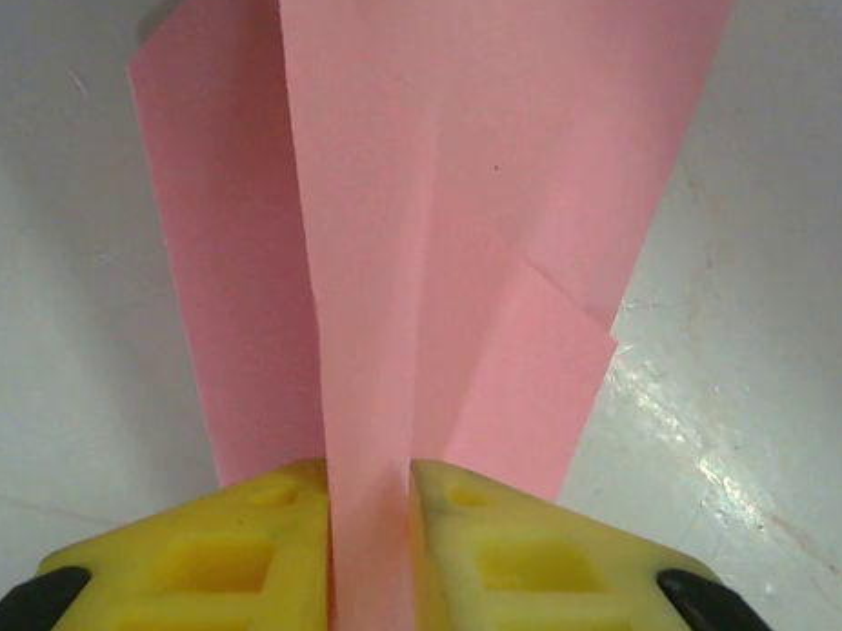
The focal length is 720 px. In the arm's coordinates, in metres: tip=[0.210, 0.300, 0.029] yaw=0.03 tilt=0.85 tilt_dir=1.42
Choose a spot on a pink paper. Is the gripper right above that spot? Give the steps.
Pink paper: at (208, 75)
Spot straight below the gripper: (376, 493)
Offset right in the image ≈ -0.028 m
Offset up in the image ≈ 0.072 m
Image right, in the arm's axes = (cos(yaw), sin(yaw)) = (cos(0.03), sin(0.03)) = (1.000, 0.030)
Image up, in the arm's axes = (-sin(yaw), cos(yaw)) = (-0.030, 1.000)
Move = offset right × image right + offset up × image up = -0.028 × (1.000, 0.030) + 0.072 × (-0.030, 1.000) = (-0.030, 0.071) m
New position = tip + move = (0.210, 0.300) + (-0.030, 0.071) = (0.180, 0.371) m
Distance to move = √((-0.030)² + 0.071²) = 0.077 m
Lined up (within 0.02 m)? 0.077 ≥ 0.02, so no
